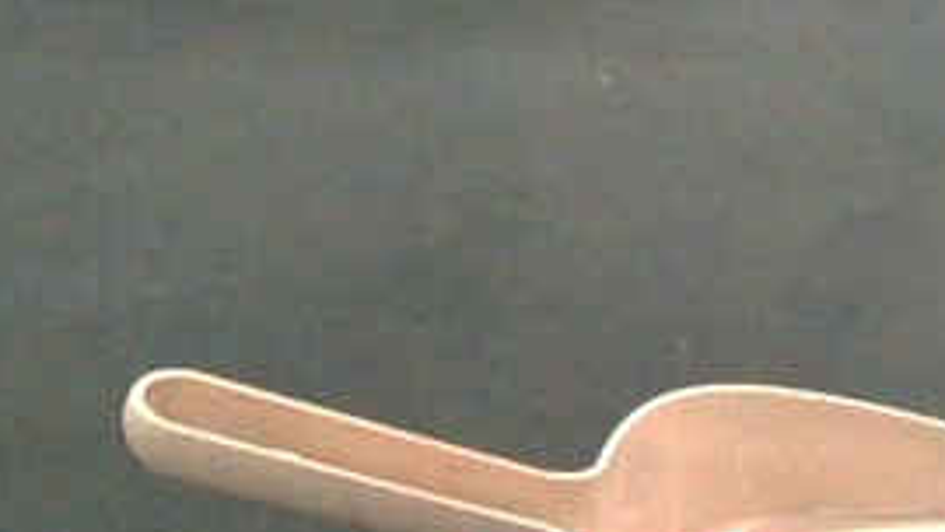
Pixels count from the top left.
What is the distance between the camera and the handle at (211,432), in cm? 37.5 cm
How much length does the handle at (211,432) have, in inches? 4.9 in
